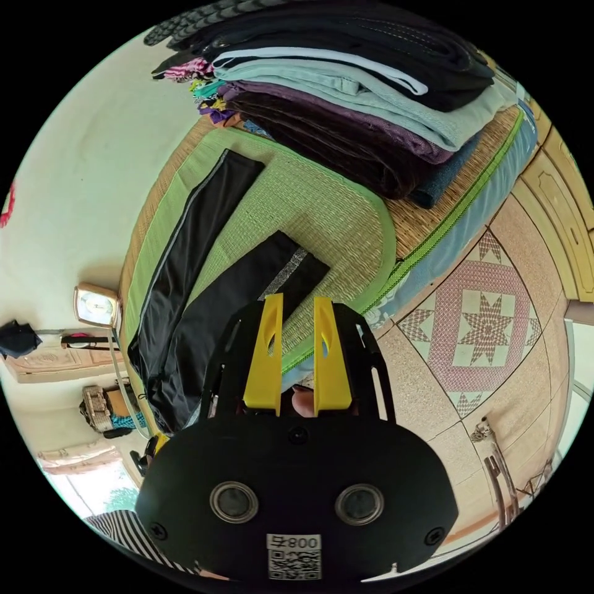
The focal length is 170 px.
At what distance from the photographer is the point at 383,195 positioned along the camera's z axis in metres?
0.122

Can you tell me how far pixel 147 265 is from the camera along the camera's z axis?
410 mm

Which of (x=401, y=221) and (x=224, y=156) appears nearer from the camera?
(x=401, y=221)

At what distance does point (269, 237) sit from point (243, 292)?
78 millimetres

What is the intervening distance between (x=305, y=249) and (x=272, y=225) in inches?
2.30

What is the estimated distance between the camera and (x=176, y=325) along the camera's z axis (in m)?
0.313

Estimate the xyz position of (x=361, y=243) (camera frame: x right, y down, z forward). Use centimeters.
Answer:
(6.1, -5.7, 15.7)

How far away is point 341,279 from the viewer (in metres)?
0.167

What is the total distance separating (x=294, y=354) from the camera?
0.187 meters

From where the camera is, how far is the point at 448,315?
46.0 cm

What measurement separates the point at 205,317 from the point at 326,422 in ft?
0.846

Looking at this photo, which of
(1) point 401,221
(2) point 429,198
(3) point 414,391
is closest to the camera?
(2) point 429,198

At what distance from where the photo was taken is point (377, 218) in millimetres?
148

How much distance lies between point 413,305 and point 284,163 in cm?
56.5

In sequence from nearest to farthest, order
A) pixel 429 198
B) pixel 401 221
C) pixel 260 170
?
pixel 429 198 < pixel 401 221 < pixel 260 170

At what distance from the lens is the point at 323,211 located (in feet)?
0.572

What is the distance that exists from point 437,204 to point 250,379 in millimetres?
208

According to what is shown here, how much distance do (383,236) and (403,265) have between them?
3.3 centimetres

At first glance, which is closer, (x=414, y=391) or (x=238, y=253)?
(x=238, y=253)

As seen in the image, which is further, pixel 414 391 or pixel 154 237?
pixel 414 391

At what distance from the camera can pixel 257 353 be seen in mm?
76

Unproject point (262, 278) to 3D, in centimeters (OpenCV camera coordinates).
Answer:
(-4.4, -2.8, 20.4)

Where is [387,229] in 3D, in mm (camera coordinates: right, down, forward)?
(84, -69, 145)
